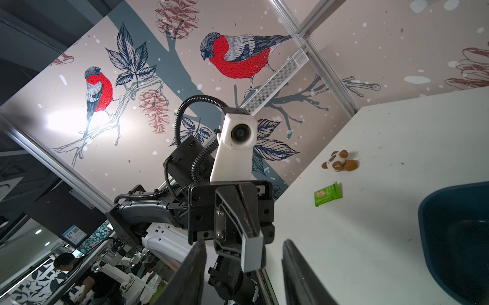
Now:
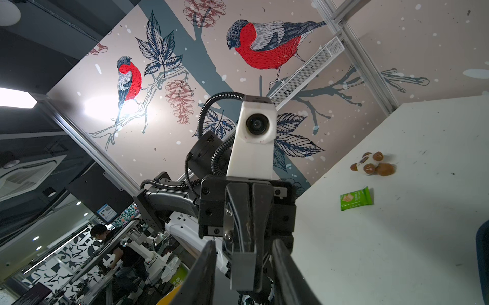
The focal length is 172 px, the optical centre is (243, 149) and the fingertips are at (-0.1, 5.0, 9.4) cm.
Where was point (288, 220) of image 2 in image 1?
[268, 212]
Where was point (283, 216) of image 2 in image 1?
[264, 210]
